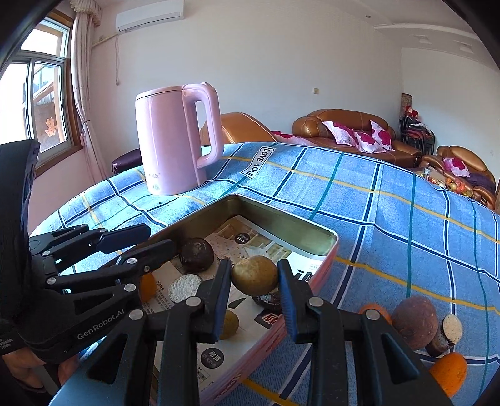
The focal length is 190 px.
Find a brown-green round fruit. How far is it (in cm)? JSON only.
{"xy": [254, 275], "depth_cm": 10.5}
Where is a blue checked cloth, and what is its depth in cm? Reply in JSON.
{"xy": [379, 207], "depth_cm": 25.5}
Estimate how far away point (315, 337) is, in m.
0.06
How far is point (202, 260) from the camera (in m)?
0.19
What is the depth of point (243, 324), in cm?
14.4
